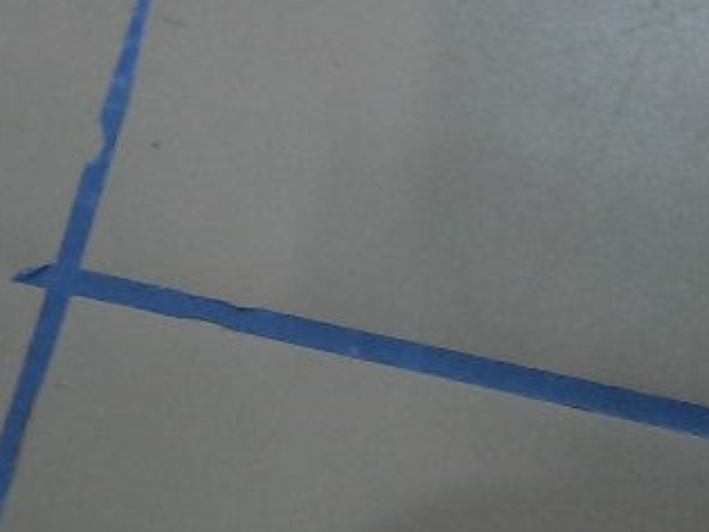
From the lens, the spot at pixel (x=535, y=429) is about 350 millimetres away.
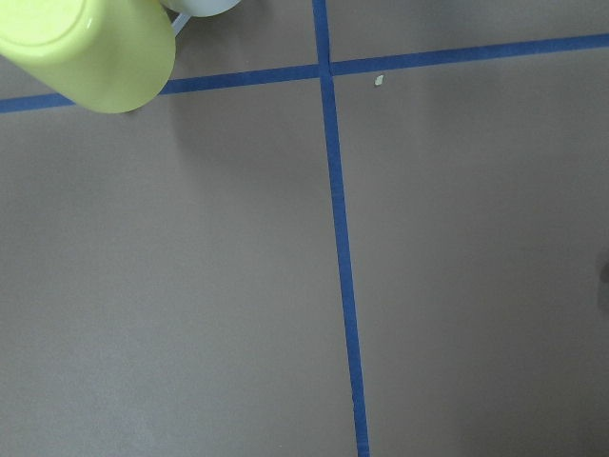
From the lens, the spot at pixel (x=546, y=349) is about 361 millimetres away.
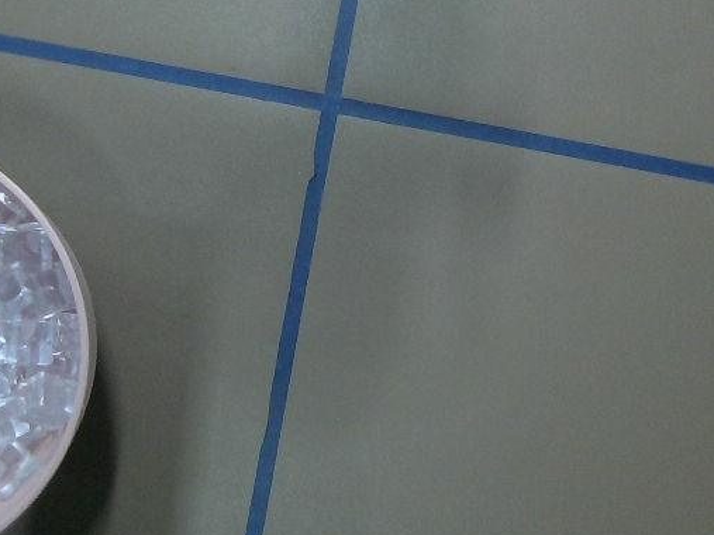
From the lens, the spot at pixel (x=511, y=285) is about 398 millimetres away.
